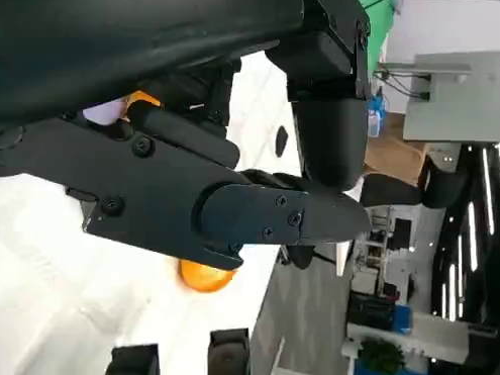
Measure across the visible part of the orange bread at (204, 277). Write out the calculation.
Actual size ~ 5.4 cm
Edges: (177, 273), (228, 282)
Apparent size = sqrt((228 - 177)**2 + (282 - 273)**2) = 52 px
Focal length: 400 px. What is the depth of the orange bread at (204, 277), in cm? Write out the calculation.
Depth = focal length * actual size / apparent size = 400 * 5.4 / 52 = 41.5 cm
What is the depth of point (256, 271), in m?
0.654
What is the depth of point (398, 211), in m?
5.836
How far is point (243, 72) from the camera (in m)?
0.541
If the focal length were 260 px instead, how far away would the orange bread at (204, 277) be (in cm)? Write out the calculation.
Depth = focal length * actual size / apparent size = 260 * 5.4 / 52 = 27.0 cm
